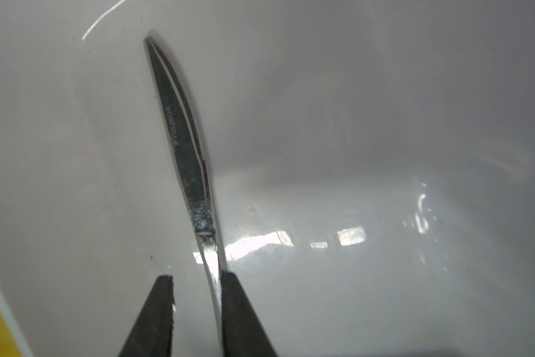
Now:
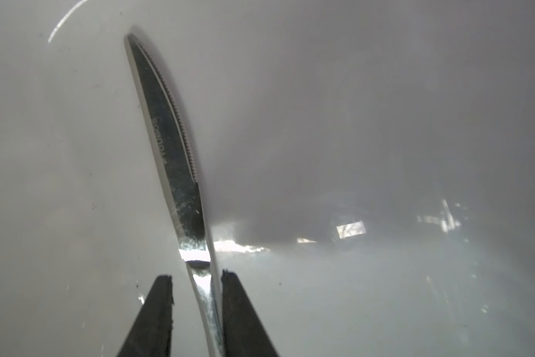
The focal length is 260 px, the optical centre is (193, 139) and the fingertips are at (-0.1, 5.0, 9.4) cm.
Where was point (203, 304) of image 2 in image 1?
[212, 282]
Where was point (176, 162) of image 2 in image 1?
[186, 143]
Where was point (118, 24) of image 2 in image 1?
[138, 29]
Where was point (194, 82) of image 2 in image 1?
[202, 75]
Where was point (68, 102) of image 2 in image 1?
[95, 95]
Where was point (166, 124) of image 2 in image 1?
[178, 111]
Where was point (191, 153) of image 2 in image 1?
[198, 135]
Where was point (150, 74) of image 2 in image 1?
[162, 70]
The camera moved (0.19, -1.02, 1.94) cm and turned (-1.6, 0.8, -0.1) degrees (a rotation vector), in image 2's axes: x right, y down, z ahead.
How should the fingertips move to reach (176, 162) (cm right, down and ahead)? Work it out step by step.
In image 1: (186, 143)
Lens distortion: small
Without the rotation = (186, 143) rotated by (1.6, -0.8, 0.1) degrees = (182, 136)
Disparity in y = 136 − 162 = -26 px
Pixels from centre = 136 − 139 = -3 px
Depth = (focal length × move down − pixels from centre × move ahead) / disparity = (260 × (-1.02) − (-3) × 1.94) / (-26) = (-265.2 − (-5.82)) / (-26) = -259.38 / (-26) = 10.0 cm
Right of the camera = (x − centre x) × depth / focal length = (176 − 193) × 10.0 / 260 = -0.7 cm
Down from the camera = (y − centre y) × depth / focal length = (162 − 139) × 10.0 / 260 = 0.9 cm
Offset = (right, down, depth) − fingertips = (-0.7, 0.9, 10.0) − (-0.1, 5.0, 9.4) = (-0.6, -4.1, 0.6) cm
Would the fingertips close on that exact spot? no
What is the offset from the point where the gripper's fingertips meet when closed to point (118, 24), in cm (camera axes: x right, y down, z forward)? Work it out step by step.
In image 1: (138, 29)
Lens distortion: small
Without the rotation = (138, 29) rotated by (1.6, -0.8, 0.1) degrees = (134, 20)
Disparity in x = 134 − 118 = 16 px
Pixels from centre = 134 − 193 = -59 px
Depth = (focal length × move right − pixels from centre × move ahead) / disparity = (260 × 0.19 − (-59) × 1.94) / 16 = (49.4 − (-114.46)) / 16 = 163.86 / 16 = 10.2 cm
Right of the camera ≈ -3.0 cm
Down from the camera ≈ -4.2 cm
Offset = (right, down, depth) − fingertips = (-3.0, -4.2, 10.2) − (-0.1, 5.0, 9.4) = (-2.9, -9.2, 0.8) cm
Would the fingertips close on that exact spot? no
